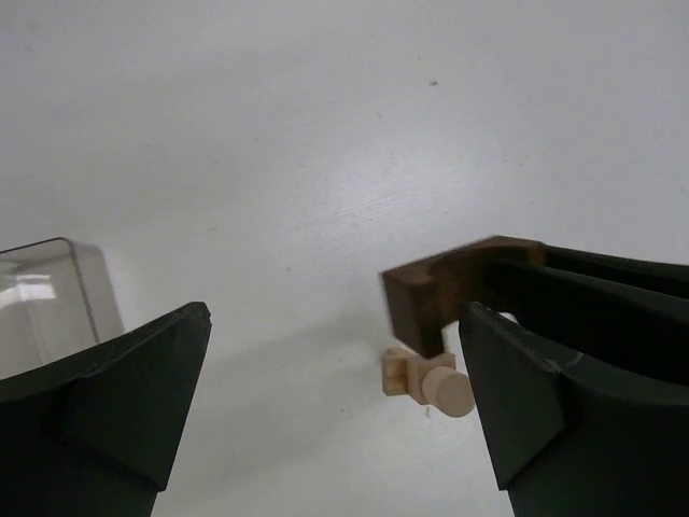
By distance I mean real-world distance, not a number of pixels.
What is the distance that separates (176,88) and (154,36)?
0.055 meters

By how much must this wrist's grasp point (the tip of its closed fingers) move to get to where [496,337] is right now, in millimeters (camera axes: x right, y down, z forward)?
(46, 3, -36)

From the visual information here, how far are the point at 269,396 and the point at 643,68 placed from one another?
1.838ft

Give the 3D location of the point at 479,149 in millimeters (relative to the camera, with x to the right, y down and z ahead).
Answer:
(142, -124, 452)

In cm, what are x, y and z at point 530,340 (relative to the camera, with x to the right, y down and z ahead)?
(4.4, 1.8, 10.2)

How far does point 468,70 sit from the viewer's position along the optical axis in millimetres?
454

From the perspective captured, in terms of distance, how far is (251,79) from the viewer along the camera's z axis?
41.5 cm

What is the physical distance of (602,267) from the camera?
0.152 m

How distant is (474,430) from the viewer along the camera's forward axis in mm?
436

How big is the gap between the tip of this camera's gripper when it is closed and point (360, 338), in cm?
27.8

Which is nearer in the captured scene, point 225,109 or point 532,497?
point 532,497

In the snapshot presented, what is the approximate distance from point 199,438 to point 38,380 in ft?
1.147

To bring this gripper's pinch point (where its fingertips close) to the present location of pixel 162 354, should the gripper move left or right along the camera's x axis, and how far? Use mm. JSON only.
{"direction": "left", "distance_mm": 45}

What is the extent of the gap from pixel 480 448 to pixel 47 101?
0.540 m

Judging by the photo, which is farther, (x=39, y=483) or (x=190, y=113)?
(x=190, y=113)

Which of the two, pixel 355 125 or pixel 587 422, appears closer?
pixel 587 422

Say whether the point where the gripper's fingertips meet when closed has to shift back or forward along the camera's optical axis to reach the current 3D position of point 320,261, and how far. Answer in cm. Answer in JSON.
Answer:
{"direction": "forward", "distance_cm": 26.9}

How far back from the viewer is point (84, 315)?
15.00 inches

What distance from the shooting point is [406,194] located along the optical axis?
43.6 cm

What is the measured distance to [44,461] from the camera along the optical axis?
71mm

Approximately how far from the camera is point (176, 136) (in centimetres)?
40.1

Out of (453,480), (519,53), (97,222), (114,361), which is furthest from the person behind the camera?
(519,53)

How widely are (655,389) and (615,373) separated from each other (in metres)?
0.011

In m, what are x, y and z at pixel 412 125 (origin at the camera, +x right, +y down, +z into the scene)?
(0.068, -0.146, 0.441)

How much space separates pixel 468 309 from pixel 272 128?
1.093ft

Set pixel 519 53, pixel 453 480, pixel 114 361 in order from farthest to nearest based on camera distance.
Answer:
pixel 519 53
pixel 453 480
pixel 114 361

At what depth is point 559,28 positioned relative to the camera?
47.4 cm
